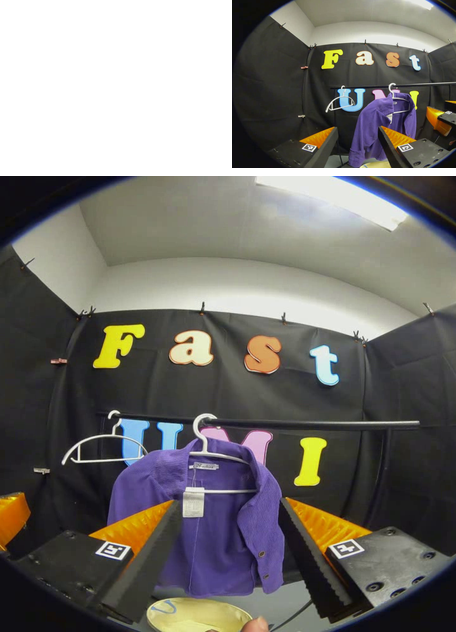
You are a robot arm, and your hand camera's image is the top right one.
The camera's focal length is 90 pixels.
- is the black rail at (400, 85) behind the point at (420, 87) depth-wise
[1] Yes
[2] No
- 2
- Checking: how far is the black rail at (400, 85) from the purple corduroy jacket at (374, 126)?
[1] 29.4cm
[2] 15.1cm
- 1
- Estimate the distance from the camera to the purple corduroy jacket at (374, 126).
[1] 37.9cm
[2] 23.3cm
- 1
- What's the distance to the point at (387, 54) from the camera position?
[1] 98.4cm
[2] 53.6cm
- 1
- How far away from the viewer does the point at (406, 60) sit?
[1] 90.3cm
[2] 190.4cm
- 1
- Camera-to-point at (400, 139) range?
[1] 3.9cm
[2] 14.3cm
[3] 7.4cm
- 3
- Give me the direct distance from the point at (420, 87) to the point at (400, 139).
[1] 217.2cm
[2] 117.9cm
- 2
